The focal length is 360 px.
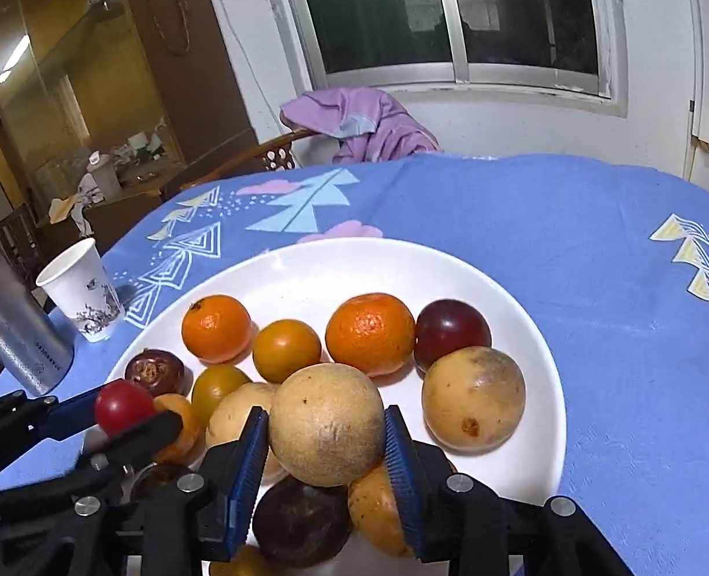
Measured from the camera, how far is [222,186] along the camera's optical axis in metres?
0.504

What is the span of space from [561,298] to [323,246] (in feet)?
0.570

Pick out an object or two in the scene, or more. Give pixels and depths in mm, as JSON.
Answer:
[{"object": "tan round fruit", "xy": [327, 425], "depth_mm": 105}]

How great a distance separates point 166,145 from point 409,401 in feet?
3.973

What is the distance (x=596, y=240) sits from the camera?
260 mm

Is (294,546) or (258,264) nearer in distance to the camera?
(294,546)

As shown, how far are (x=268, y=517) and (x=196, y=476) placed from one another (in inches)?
2.50

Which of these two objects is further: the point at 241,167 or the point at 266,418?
the point at 241,167

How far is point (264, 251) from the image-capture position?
13.07 inches

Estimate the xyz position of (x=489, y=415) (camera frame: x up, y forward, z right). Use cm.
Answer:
(-4.8, 12.4, 5.3)

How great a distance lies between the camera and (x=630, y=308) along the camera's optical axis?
0.651 ft

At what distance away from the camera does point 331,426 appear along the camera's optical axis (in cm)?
10.5

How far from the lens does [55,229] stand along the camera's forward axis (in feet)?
3.714

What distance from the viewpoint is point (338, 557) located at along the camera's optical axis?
0.117 m

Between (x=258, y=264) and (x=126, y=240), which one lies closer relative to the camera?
(x=258, y=264)

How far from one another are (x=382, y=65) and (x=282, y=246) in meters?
1.185

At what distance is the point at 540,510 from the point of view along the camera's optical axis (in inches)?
2.64

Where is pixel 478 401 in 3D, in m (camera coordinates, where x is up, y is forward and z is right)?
(-0.042, 0.126, 0.048)
